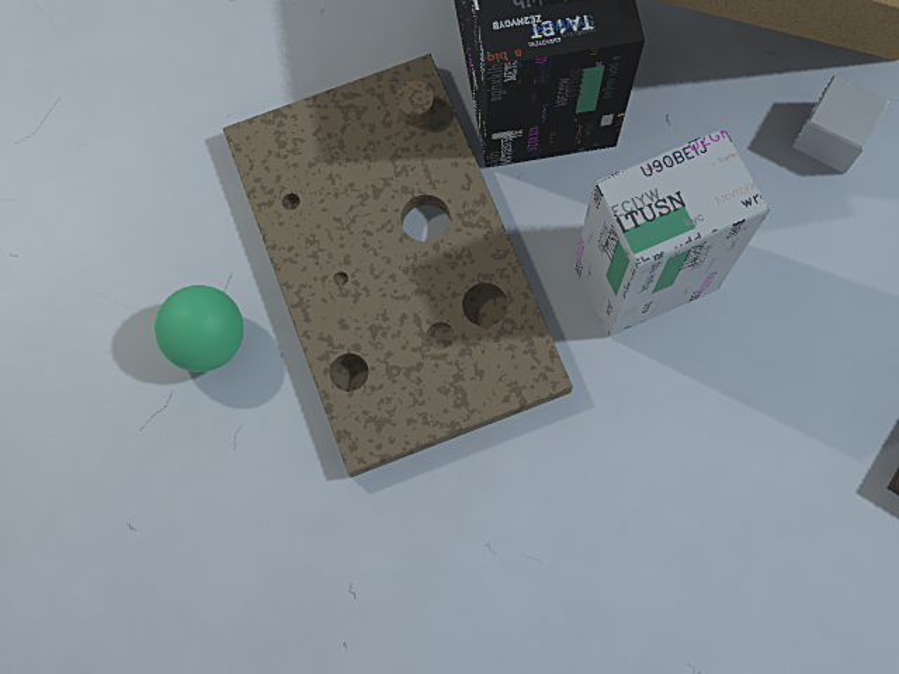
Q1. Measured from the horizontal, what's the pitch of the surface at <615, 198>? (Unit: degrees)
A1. approx. 0 deg

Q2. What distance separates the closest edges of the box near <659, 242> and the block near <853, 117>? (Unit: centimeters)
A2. approx. 6.7 cm

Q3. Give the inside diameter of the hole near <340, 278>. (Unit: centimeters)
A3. approx. 0.7 cm

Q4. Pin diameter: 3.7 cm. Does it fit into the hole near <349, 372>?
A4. no

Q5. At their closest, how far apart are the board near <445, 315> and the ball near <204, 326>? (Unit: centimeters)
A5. approx. 2.1 cm

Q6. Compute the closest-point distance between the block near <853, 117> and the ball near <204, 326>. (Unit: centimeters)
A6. approx. 27.7 cm

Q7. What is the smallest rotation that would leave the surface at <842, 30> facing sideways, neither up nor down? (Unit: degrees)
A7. approx. 0 deg

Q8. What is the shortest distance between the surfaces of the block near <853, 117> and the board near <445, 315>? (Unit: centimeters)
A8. approx. 14.8 cm

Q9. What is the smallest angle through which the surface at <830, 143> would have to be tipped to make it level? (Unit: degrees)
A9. approx. 89 deg

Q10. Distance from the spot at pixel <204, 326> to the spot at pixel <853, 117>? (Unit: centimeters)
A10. approx. 31.3 cm

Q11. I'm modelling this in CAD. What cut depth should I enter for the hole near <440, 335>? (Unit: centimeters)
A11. approx. 0.3 cm

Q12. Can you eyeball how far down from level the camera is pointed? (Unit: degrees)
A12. approx. 74 deg

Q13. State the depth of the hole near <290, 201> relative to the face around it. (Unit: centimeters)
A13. approx. 0.6 cm

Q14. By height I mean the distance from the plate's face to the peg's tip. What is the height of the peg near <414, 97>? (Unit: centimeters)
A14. approx. 1.2 cm

